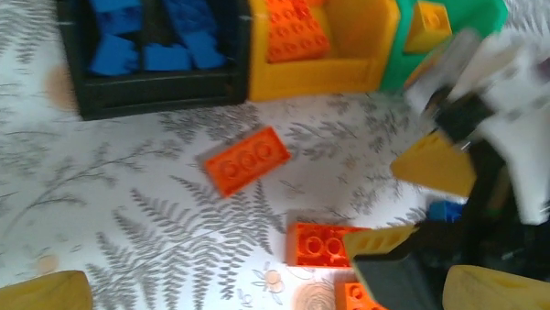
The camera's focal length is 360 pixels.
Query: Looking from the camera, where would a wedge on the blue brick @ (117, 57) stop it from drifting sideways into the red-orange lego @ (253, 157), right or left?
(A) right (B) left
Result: (A) right
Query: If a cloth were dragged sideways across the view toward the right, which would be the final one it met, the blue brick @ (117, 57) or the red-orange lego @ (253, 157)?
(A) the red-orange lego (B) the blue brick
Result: (A) the red-orange lego
